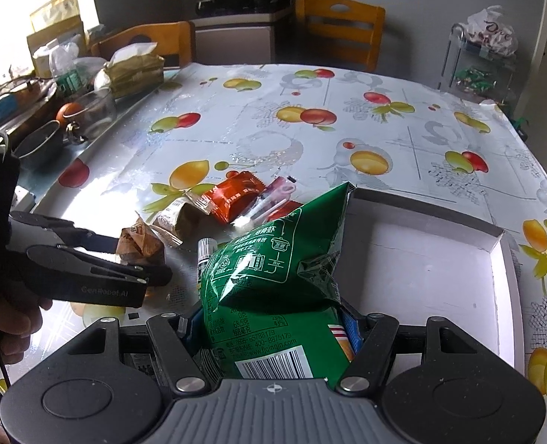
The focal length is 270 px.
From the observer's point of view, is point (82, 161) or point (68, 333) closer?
point (68, 333)

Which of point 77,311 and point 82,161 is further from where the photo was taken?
point 82,161

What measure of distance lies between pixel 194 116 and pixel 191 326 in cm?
45.5

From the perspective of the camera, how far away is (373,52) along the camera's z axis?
1.111m

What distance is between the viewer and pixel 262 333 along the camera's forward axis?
0.299 feet

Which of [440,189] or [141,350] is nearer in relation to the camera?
[141,350]

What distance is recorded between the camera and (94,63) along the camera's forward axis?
0.586m

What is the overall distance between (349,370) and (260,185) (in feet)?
0.924

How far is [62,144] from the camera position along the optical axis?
1.449ft

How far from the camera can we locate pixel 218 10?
102.9cm

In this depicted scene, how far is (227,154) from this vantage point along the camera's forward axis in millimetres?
388

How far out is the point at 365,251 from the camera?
26.8cm

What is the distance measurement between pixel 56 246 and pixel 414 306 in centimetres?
30.5

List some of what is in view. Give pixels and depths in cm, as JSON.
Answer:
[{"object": "big green bag", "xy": [268, 263], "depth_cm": 10.4}, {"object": "open white box", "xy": [436, 263], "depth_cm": 25.4}, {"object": "shelf", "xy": [481, 55], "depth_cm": 82.1}]

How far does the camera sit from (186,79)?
597 mm

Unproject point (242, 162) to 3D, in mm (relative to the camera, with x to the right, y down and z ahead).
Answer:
(-43, -81, 374)

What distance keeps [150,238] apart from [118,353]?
0.657ft

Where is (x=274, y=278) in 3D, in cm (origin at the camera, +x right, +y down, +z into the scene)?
(0.0, 2.1, 10.2)
